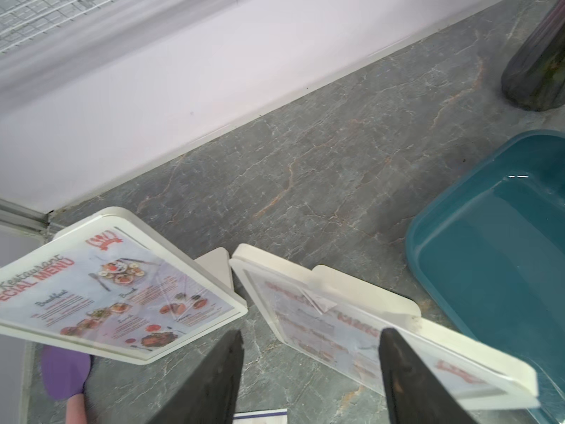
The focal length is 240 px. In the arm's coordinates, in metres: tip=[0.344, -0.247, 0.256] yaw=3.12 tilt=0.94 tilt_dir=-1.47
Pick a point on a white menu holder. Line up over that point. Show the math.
White menu holder: at (327, 312)
Spot straight below the gripper: (328, 340)
Offset right in the picture: about 0.005 m
Offset up in the picture: about 0.014 m
Picture right, in the arm's axes = (cos(yaw), sin(yaw)) = (cos(3.12), sin(3.12)) = (-1.000, 0.022)
Picture up, in the arm's axes = (-sin(yaw), cos(yaw)) = (-0.022, -1.000)
Move = offset right * picture right + offset up * picture up = 0.005 * (-1.000, 0.022) + 0.014 * (-0.022, -1.000) = (-0.005, -0.014) m
Goal = tip + move = (0.344, -0.247) + (-0.005, -0.014) = (0.339, -0.261) m
Distance to move = sqrt((-0.005)^2 + (-0.014)^2) = 0.015 m
Lined up to begin with (within 0.02 m)? 0.015 < 0.02, so yes
